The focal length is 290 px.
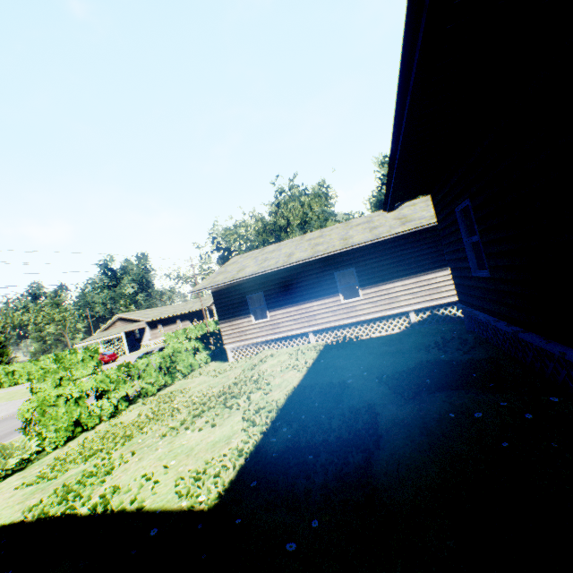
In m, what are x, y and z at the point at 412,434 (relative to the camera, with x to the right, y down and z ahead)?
(1.75, 2.07, 4.00)

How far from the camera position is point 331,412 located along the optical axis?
17.4 ft

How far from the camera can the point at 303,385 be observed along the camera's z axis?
7016 mm

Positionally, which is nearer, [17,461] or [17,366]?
[17,461]

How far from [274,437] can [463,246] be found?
5887mm

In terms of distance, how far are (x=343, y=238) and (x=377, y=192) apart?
6958 cm

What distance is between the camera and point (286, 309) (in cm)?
1524

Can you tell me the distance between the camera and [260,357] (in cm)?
1205

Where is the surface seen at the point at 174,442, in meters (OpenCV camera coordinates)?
(-2.26, 3.15, 5.77)

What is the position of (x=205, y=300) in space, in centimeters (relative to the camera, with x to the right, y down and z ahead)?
(-1654, 283, 5847)

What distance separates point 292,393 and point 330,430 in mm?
2203

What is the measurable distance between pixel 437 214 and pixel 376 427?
21.3ft

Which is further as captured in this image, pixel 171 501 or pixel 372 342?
pixel 372 342

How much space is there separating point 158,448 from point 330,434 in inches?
139

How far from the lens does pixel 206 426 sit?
6.17 m

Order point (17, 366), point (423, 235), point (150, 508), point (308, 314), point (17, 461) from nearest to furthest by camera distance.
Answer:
point (150, 508)
point (17, 461)
point (423, 235)
point (308, 314)
point (17, 366)

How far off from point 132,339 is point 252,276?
42.7 meters

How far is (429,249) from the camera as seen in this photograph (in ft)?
42.9

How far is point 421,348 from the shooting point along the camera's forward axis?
7727mm

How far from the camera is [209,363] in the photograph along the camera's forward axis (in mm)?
18453

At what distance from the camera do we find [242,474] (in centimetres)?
405

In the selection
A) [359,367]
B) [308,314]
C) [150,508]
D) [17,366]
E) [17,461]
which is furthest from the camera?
[17,366]
